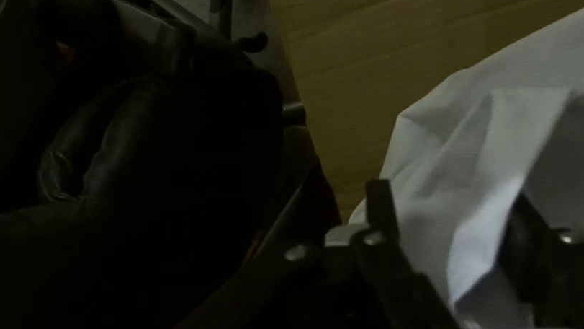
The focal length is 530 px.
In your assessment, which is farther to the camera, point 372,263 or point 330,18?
point 330,18

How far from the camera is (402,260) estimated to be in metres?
0.115

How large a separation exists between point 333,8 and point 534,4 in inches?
4.84

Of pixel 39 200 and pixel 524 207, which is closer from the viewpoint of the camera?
pixel 524 207

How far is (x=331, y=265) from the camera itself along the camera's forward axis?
0.126 meters

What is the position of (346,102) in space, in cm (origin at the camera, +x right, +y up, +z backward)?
(3.7, 4.2, -35.3)

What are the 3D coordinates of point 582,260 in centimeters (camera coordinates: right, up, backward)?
(6.4, -2.1, -11.1)

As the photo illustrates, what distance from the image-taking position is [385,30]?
1.071 feet

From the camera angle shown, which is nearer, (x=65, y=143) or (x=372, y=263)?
(x=372, y=263)

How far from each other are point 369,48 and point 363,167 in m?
0.084

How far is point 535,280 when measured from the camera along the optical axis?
13.2cm

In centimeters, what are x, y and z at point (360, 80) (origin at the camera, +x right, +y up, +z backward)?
(4.5, 5.5, -34.4)

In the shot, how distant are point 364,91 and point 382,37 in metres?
0.037

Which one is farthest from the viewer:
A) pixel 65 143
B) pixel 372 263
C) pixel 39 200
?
pixel 65 143

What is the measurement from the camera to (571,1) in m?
0.277

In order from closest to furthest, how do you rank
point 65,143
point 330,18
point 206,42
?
point 330,18
point 65,143
point 206,42

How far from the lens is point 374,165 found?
1.189 ft

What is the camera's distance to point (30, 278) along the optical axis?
1.149 ft

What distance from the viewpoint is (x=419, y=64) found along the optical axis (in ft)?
1.061

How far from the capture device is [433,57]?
0.318 metres

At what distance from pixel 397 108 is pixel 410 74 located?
24 mm

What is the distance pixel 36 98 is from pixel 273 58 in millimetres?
741

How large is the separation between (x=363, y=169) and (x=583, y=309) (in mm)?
279
